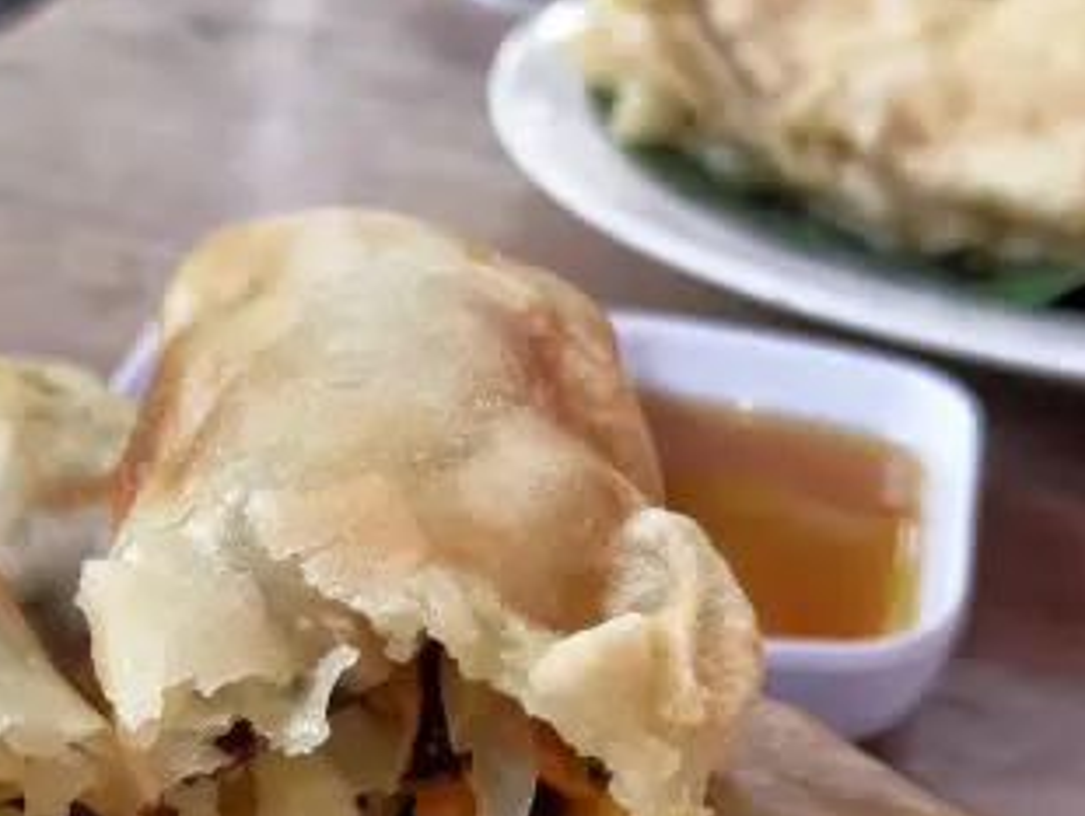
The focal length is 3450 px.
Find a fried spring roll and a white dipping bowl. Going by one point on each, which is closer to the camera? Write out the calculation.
Fried spring roll: at (390, 688), depth ≈ 17.7 cm
White dipping bowl: at (848, 404), depth ≈ 27.9 cm
Compare the depths: 17.7 < 27.9
Answer: fried spring roll
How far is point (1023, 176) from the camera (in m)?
0.297
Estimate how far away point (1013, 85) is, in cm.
30.4
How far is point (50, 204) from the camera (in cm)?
35.8
